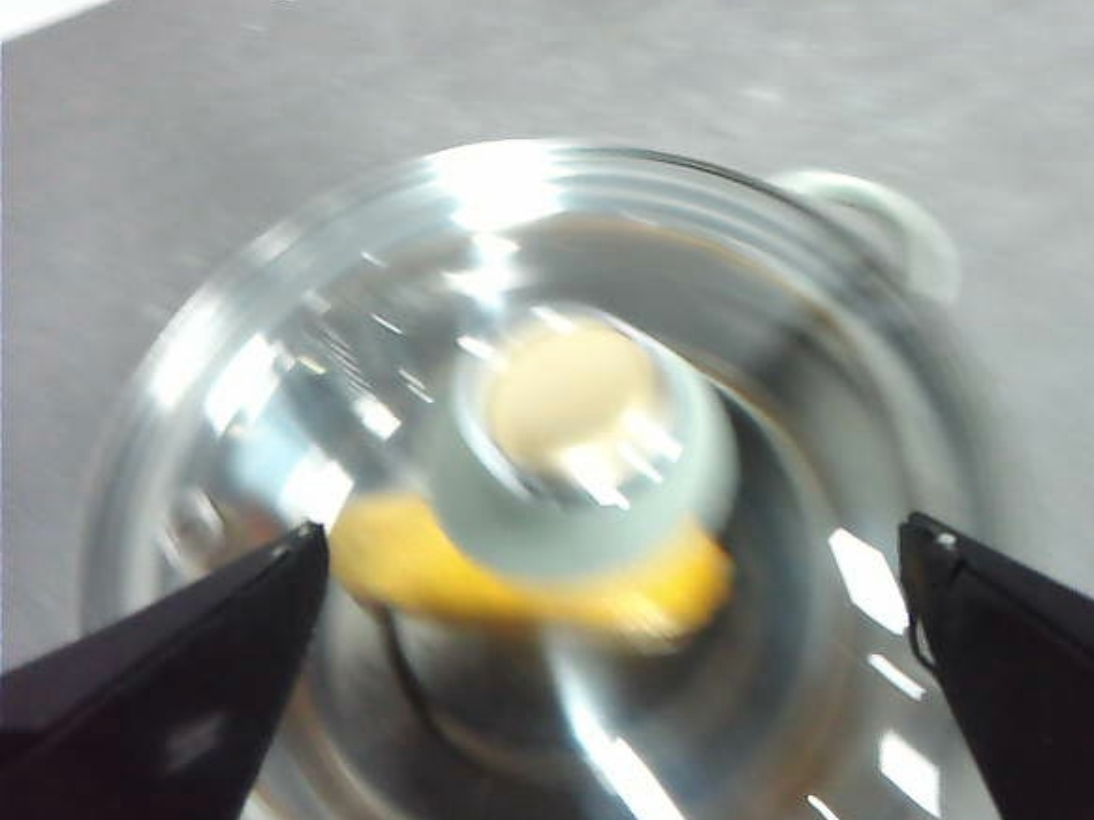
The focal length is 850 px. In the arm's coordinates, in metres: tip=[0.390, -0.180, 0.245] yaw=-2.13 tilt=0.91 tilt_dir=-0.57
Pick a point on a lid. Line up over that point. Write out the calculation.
Lid: at (645, 409)
Going straight down, the gripper lands at: (612, 734)
Offset right in the image ≈ 0.007 m
Offset up in the image ≈ 0.043 m
Image right, in the arm's axes = (cos(yaw), sin(yaw)) = (cos(-2.13), sin(-2.13)) = (-0.531, -0.848)
Image up, in the arm's axes = (-sin(yaw), cos(yaw)) = (0.848, -0.531)
Move = offset right × image right + offset up × image up = 0.007 × (-0.531, -0.848) + 0.043 × (0.848, -0.531) = (0.033, -0.029) m
Goal = tip + move = (0.390, -0.180) + (0.033, -0.029) = (0.423, -0.209) m
Distance to move = √(0.033² + (-0.029)²) = 0.044 m
Already lined up (within 0.02 m)? 0.044 ≥ 0.02, so no
